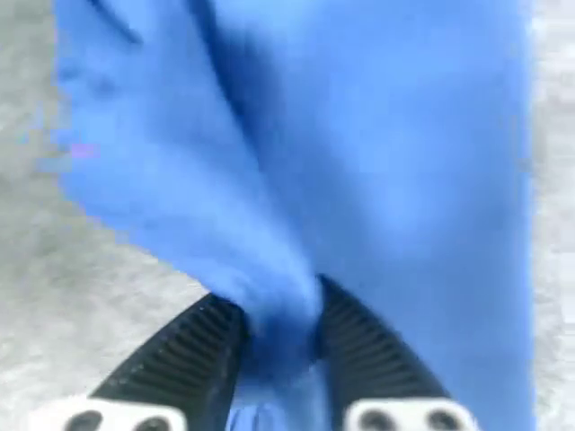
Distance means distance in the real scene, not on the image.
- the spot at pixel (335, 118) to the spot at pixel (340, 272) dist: 55 mm.
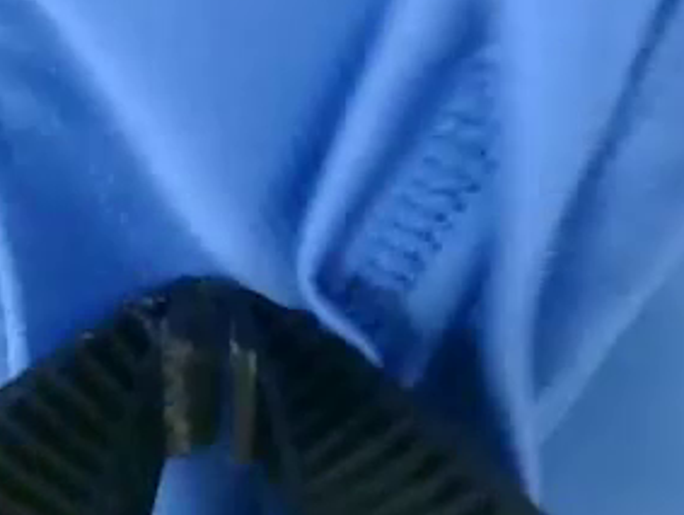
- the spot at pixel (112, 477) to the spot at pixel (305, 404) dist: 21 mm.
